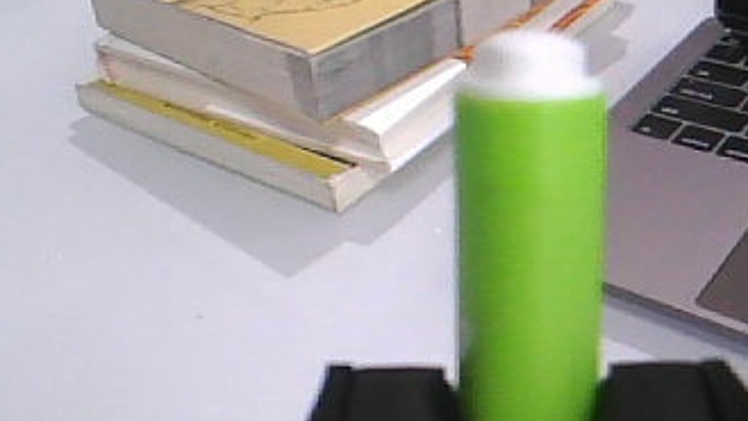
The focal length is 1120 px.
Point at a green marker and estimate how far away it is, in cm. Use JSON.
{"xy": [528, 103], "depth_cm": 9.7}
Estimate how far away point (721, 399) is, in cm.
10.4
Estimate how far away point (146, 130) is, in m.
0.487
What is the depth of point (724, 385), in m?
0.107
